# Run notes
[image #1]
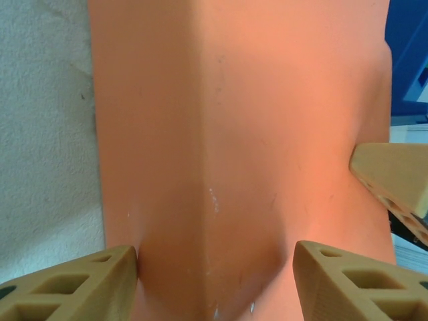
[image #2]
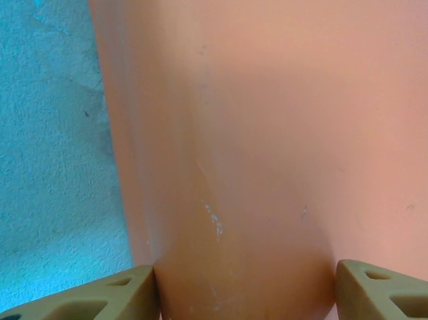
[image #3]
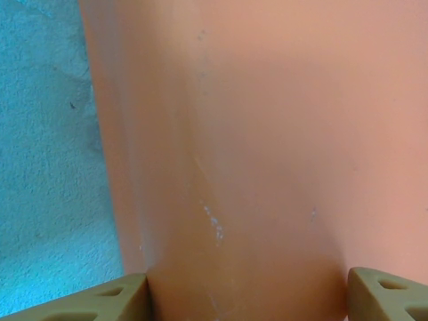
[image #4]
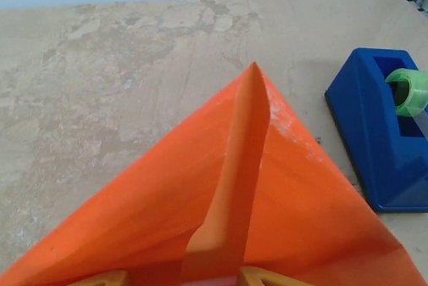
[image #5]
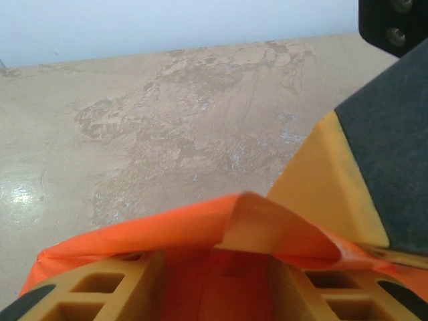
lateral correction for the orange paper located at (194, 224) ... Left 5 millimeters.
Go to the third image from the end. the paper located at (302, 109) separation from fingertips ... 50 millimeters.
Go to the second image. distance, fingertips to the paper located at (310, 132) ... 47 millimeters.
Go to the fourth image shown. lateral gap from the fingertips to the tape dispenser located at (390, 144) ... Right 179 millimeters.
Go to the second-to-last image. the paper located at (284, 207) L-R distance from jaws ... Right 27 millimeters.
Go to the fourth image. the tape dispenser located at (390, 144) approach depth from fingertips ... 190 millimeters.
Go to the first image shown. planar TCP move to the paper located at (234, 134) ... Right 6 millimeters, up 44 millimeters.
